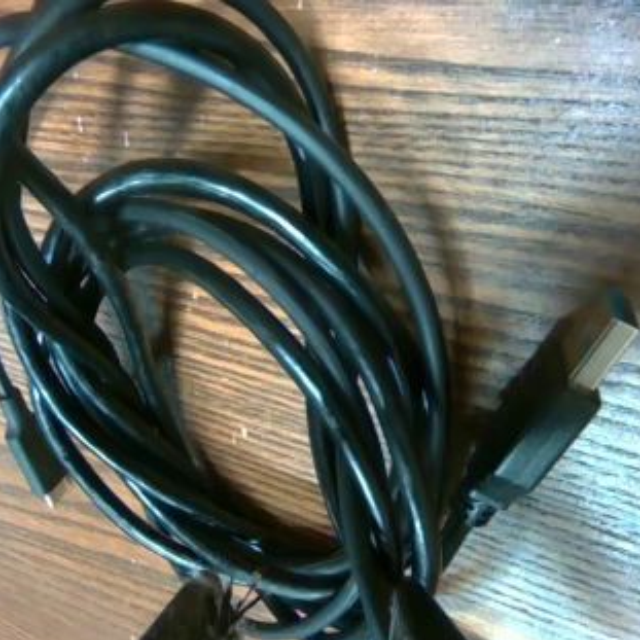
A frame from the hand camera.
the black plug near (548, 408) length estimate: 1.6 in.
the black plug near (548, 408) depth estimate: 4.1 in.
